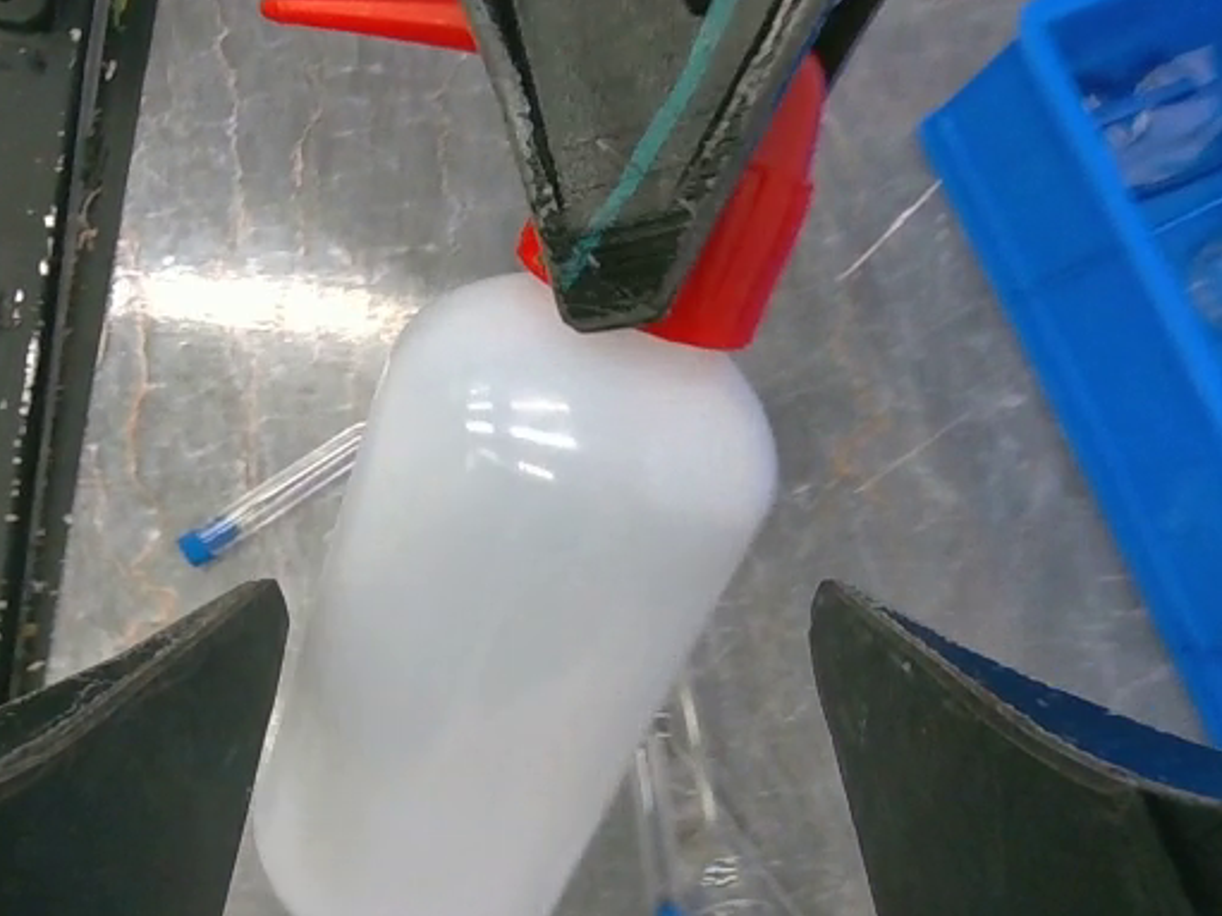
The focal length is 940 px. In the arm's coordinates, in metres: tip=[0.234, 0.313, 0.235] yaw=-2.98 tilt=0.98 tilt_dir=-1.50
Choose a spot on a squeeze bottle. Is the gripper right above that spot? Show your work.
Squeeze bottle: pixel (515, 692)
Where the gripper would land: (545, 608)
Error right in the picture ≈ -0.008 m
Error up in the picture ≈ -0.010 m
Picture right, in the arm's axes = (cos(yaw), sin(yaw)) = (cos(-2.98), sin(-2.98)) = (-0.987, -0.161)
Picture up, in the arm's axes = (-sin(yaw), cos(yaw)) = (0.161, -0.987)
Move = error right * picture right + error up * picture up = -0.008 * (-0.987, -0.161) + (-0.010) * (0.161, -0.987) = (0.006, 0.011) m
Target = tip + move = (0.234, 0.313) + (0.006, 0.011) = (0.240, 0.324) m
Length of the move = sqrt(0.006^2 + 0.011^2) = 0.013 m
Lined up (within 0.02 m)? 0.013 < 0.02, so yes
